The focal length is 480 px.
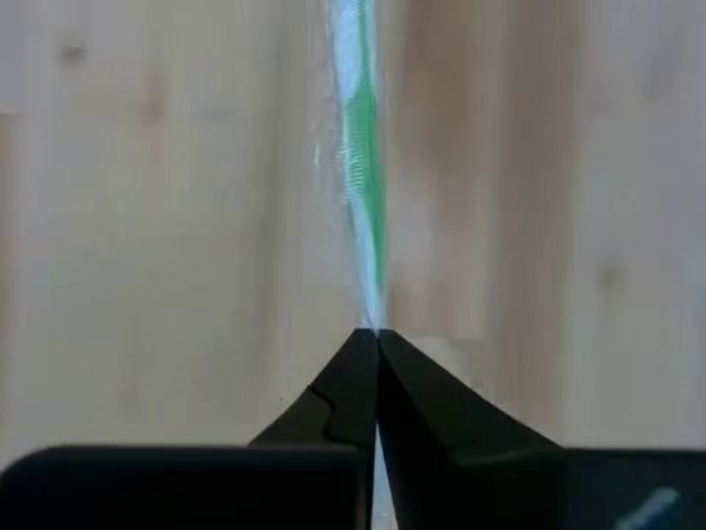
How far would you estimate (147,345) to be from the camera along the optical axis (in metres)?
0.17

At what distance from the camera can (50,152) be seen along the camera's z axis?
0.548 feet

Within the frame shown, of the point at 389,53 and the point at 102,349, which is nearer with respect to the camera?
the point at 102,349

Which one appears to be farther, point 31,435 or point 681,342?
point 681,342

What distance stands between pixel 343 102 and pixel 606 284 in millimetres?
135

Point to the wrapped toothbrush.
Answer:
[371,308]

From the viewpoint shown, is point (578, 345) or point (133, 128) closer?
point (133, 128)

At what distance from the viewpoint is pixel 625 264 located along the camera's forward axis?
0.693ft

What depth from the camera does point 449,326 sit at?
0.643 feet

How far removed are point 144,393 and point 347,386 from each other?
127 millimetres

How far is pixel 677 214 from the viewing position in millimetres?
216

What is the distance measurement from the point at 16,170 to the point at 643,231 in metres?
0.25

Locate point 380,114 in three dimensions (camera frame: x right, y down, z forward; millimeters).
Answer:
(10, -60, 190)

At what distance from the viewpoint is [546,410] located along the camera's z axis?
0.20 metres

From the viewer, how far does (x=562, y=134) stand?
20.6 cm

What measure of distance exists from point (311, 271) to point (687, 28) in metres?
0.20

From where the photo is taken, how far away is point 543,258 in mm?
204

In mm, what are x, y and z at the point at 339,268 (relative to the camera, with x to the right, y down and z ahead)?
(-6, 1, 187)
